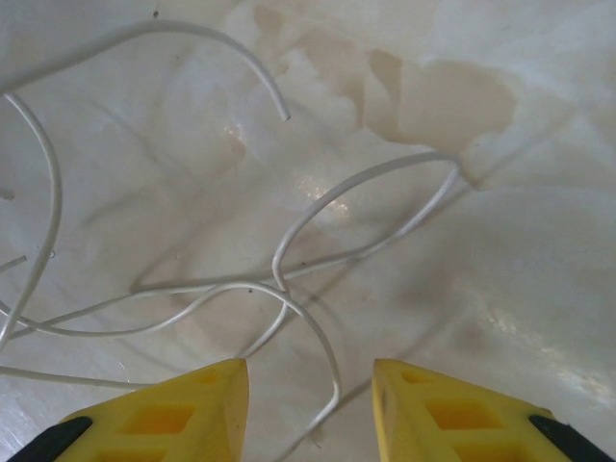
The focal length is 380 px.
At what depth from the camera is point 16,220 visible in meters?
0.128

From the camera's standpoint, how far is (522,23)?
0.093 metres

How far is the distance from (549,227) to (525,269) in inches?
0.46

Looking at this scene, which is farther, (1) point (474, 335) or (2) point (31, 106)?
(2) point (31, 106)

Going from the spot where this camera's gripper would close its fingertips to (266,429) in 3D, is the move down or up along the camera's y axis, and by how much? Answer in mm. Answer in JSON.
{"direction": "down", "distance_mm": 21}

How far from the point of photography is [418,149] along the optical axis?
0.099 metres

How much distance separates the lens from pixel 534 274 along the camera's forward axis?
9.3 centimetres

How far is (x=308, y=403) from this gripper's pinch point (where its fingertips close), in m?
0.018

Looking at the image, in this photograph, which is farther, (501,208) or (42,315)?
(42,315)

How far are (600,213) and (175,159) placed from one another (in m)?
0.114

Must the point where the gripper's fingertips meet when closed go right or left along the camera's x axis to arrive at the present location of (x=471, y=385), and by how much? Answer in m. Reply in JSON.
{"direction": "right", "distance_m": 0.032}

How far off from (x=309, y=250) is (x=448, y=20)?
0.230ft

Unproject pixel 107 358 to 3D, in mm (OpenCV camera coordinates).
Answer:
(-65, 40, 121)

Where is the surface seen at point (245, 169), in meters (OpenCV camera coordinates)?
(-0.018, -0.019, 0.109)

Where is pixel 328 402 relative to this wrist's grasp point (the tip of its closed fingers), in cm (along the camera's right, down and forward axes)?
(0.5, 1.1, 1.2)

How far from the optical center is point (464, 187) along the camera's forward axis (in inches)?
3.80

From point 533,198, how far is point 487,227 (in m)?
0.013

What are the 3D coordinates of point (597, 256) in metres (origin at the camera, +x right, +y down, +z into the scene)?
(0.070, 0.005, 0.090)

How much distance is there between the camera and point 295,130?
10.6 cm

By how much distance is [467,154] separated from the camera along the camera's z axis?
0.316 ft

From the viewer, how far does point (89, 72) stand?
0.120 m

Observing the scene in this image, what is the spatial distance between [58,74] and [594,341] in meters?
0.173

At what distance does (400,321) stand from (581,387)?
0.045m

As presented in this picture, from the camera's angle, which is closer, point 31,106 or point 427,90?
point 427,90

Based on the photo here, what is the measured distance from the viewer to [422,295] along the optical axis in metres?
0.099
